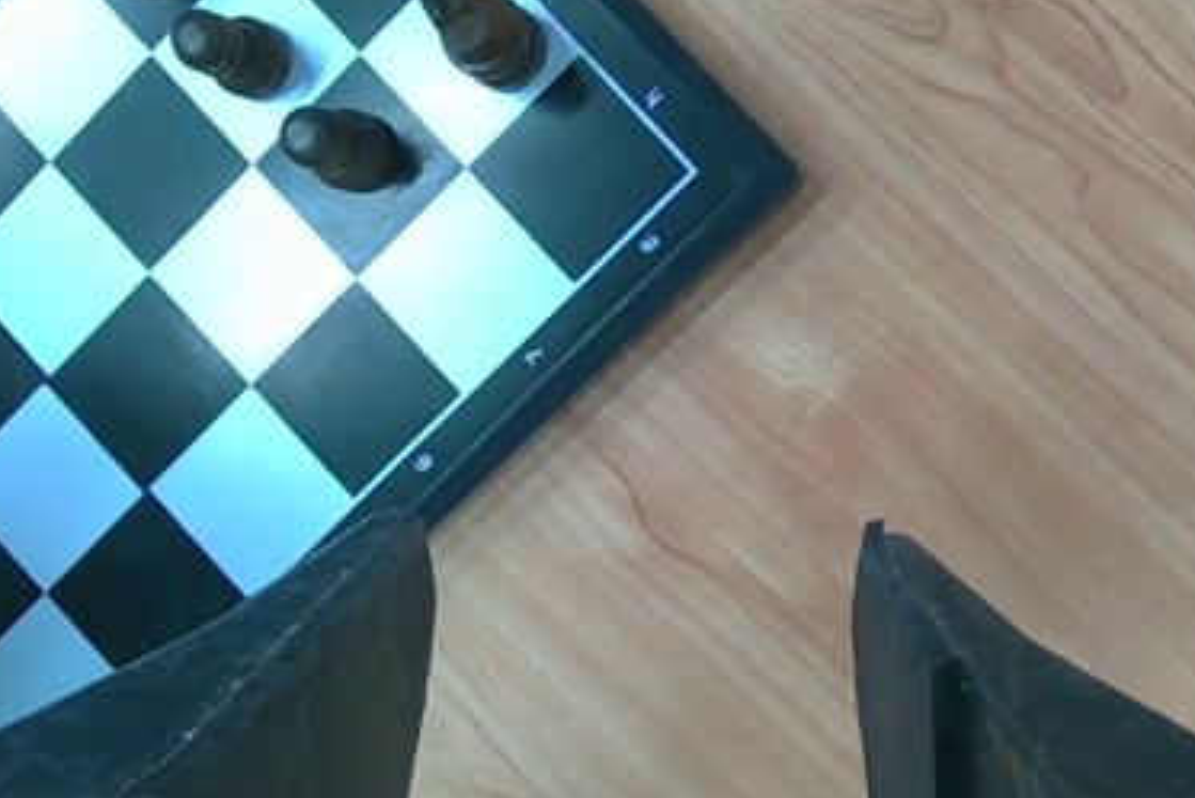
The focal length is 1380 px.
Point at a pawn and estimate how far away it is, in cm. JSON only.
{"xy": [238, 49], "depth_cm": 26.1}
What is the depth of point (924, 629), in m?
0.11
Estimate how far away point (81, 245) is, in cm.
28.3
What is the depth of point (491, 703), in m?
0.29
